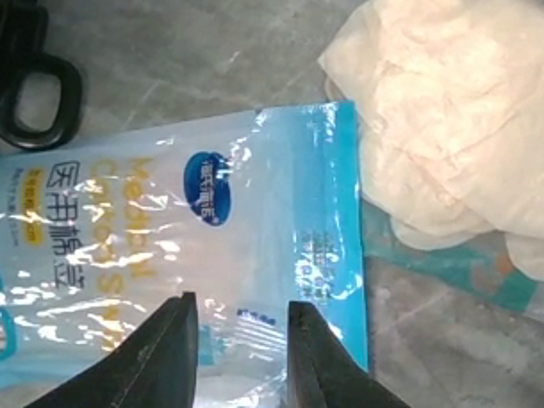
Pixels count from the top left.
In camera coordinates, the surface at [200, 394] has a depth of 226 millimetres.
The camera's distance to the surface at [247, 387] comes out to 228 millimetres.
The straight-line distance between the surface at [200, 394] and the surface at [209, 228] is 50 millimetres.
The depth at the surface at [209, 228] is 239 millimetres.
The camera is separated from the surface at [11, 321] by 252 millimetres.
